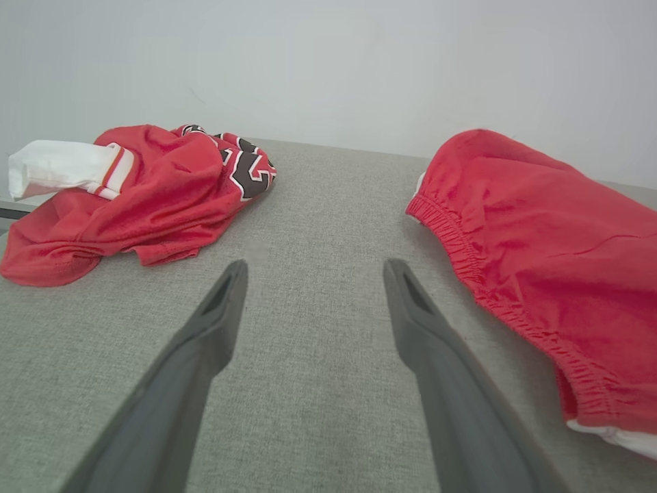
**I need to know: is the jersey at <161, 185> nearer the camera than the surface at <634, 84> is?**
Yes

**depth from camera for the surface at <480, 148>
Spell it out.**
Twenty-eight centimetres

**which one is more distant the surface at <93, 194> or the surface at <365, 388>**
The surface at <93, 194>

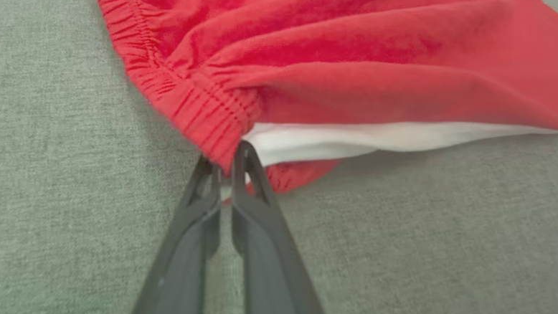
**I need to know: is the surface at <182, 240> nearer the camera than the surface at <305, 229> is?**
Yes

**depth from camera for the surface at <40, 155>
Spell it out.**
Thirteen centimetres

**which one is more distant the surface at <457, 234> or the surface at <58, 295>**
The surface at <457, 234>

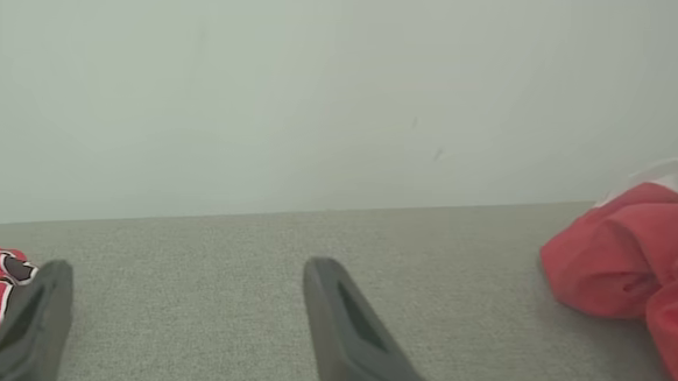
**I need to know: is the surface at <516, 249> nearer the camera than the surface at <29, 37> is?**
Yes

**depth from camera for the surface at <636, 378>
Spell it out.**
Thirty-two centimetres

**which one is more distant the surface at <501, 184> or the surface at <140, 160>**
The surface at <501, 184>

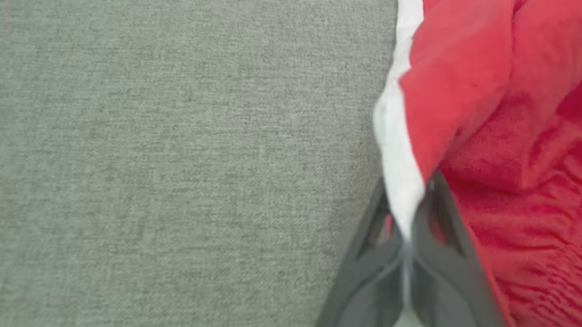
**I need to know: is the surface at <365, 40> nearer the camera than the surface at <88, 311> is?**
No

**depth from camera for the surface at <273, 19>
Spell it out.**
Twenty-two centimetres

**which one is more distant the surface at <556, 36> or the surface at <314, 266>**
The surface at <314, 266>

